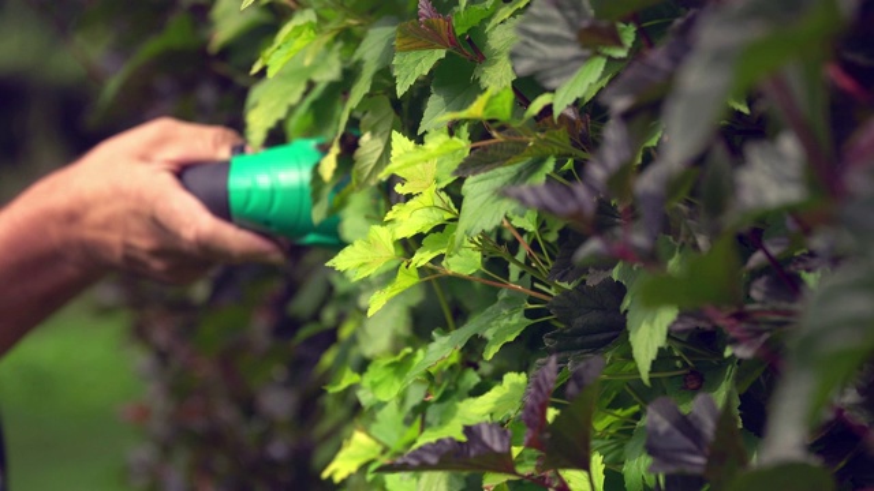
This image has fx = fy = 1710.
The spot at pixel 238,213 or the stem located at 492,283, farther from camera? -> the spot at pixel 238,213
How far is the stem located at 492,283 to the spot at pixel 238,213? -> 34 centimeters
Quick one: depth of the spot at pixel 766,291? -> 83 centimeters
